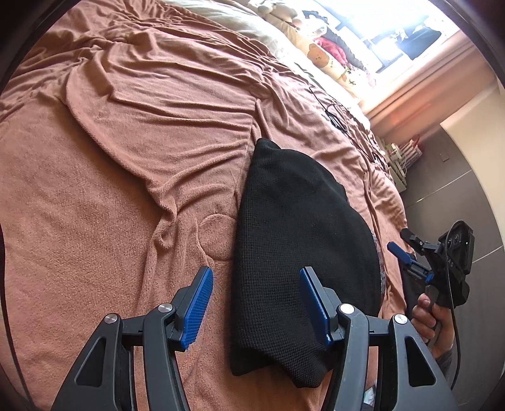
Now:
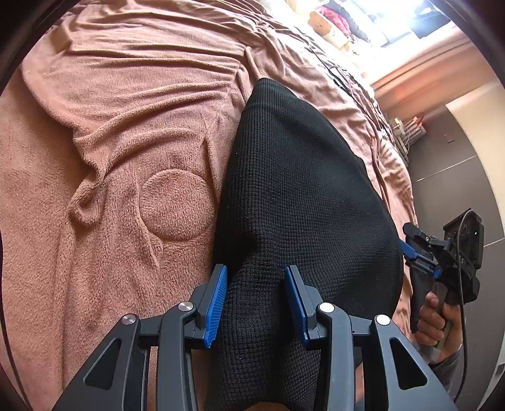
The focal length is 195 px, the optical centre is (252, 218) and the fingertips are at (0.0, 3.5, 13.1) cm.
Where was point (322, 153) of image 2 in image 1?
[315, 193]
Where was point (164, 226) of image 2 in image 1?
[215, 250]
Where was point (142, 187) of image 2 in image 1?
[199, 226]
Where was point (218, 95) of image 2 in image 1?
[240, 153]
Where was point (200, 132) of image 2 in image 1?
[231, 186]
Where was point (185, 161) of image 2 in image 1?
[224, 208]
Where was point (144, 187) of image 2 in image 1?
[200, 226]
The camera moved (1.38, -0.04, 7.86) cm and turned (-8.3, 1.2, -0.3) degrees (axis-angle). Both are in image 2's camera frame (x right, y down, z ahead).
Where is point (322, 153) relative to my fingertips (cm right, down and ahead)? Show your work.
Same point in image 1: (315, 193)
Lens distortion: too large to triangulate
Depth: about 18.5 cm
Right of the camera: about 7.2 cm
Down from the camera: about -6.8 cm
From the fingertips = (right, down, depth) - fingertips = (7.2, -6.8, 18.5) - (0.0, 3.5, 13.1) = (7.2, -10.3, 5.4) cm
Would closing now pinch that exact spot? no
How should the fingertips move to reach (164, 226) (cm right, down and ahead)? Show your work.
Same point in image 1: (215, 250)
Lens distortion: too large to triangulate
Depth: about 11.3 cm
Right of the camera: about -5.5 cm
Down from the camera: about 0.5 cm
From the fingertips = (right, down, depth) - fingertips = (-5.5, 0.5, 11.3) - (0.0, 3.5, 13.1) = (-5.5, -3.0, -1.8) cm
Would closing now pinch that exact spot? no
